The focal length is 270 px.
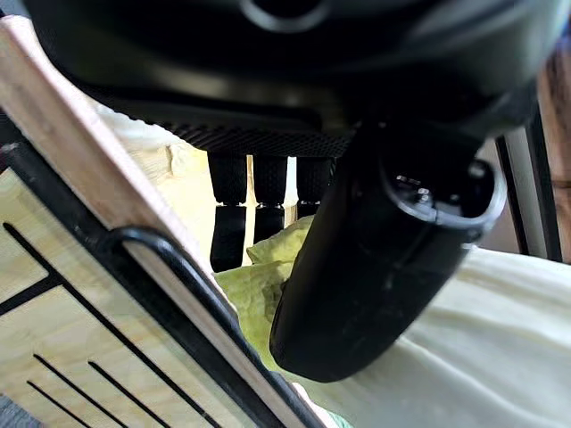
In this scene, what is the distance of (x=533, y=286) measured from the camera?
0.299ft

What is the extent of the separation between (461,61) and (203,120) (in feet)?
0.174

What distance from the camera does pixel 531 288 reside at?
9.1 centimetres

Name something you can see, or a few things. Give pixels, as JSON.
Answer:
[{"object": "cabbage", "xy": [464, 339]}]

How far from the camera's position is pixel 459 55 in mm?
43

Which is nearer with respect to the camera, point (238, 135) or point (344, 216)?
point (344, 216)

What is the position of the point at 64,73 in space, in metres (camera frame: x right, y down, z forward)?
(-0.045, -0.029, 0.051)

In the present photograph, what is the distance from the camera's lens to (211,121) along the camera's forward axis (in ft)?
0.213

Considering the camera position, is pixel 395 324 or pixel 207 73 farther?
pixel 395 324

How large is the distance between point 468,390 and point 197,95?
0.101 m

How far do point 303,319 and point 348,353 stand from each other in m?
0.017

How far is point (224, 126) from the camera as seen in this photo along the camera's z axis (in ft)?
0.222

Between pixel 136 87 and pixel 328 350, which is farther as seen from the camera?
pixel 328 350

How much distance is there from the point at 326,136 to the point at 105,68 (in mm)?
50

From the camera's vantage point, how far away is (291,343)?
81 millimetres

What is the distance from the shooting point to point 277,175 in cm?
13.6

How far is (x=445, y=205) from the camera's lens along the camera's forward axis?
0.053 metres

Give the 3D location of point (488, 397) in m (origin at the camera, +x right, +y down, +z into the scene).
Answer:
(0.051, 0.047, 0.074)
